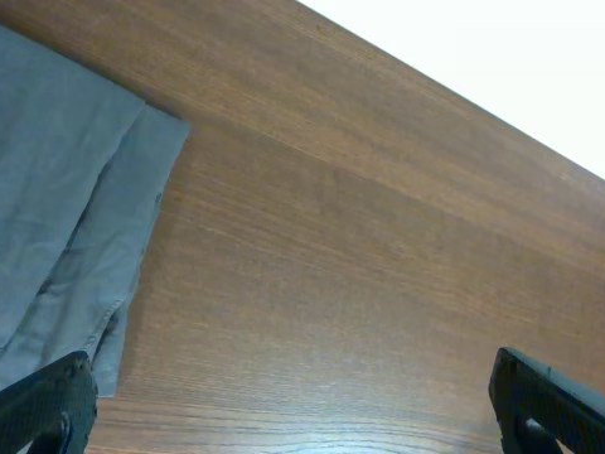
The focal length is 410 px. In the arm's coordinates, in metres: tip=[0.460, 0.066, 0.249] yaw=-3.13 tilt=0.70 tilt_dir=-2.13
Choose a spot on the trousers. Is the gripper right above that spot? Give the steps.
Trousers: at (5, 216)
Spot straight below the gripper: (160, 304)
Gap right in the image ~ -0.100 m
Gap up in the image ~ 0.058 m
Image right, in the arm's axes = (cos(yaw), sin(yaw)) = (cos(-3.13), sin(-3.13)) = (-1.000, -0.012)
Image up, in the arm's axes = (-sin(yaw), cos(yaw)) = (0.012, -1.000)
Move = gap right * image right + gap up * image up = -0.100 * (-1.000, -0.012) + 0.058 * (0.012, -1.000) = (0.101, -0.057) m
Goal = tip + move = (0.460, 0.066) + (0.101, -0.057) = (0.561, 0.009) m
Distance to move = sqrt(0.101**2 + (-0.057)**2) = 0.116 m
Lined up (within 0.02 m)? 0.116 >= 0.02, so no
